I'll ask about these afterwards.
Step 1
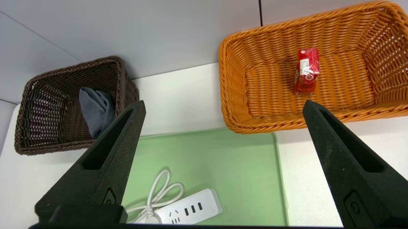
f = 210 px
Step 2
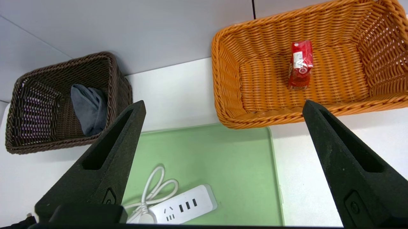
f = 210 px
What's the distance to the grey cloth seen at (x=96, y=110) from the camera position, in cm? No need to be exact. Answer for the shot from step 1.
48 centimetres

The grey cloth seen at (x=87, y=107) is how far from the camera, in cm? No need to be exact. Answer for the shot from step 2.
47 centimetres

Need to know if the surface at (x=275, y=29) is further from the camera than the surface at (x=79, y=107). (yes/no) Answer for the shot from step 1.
no

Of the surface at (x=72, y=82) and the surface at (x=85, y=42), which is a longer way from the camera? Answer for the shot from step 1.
the surface at (x=72, y=82)

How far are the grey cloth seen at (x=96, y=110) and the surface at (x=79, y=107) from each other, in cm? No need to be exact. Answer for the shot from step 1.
14 centimetres

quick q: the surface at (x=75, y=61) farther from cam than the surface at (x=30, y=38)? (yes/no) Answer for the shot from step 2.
yes

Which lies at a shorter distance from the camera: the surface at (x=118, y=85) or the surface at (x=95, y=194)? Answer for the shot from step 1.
the surface at (x=95, y=194)

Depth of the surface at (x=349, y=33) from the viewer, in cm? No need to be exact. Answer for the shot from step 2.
37 centimetres

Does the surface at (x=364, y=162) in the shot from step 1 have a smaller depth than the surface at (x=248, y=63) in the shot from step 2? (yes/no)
yes

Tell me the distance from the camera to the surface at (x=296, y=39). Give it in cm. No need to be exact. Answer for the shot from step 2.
39 centimetres

